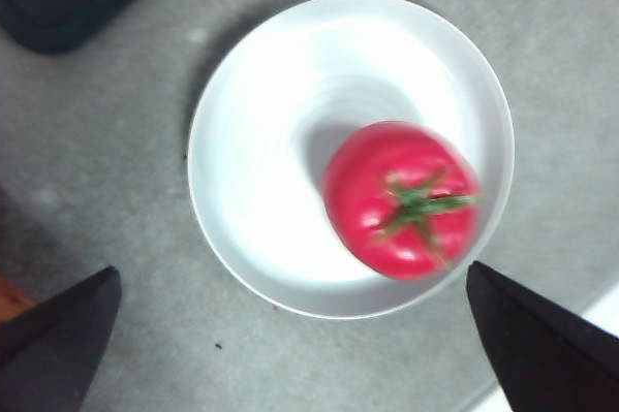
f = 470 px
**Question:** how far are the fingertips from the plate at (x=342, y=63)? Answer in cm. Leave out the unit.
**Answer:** 17.4

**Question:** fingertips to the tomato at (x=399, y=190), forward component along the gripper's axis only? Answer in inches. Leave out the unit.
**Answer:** 4.0

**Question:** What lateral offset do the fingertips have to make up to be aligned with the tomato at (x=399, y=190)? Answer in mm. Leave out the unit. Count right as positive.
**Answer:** +48

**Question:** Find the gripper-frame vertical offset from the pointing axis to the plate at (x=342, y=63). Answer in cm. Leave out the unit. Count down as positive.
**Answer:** -3.1

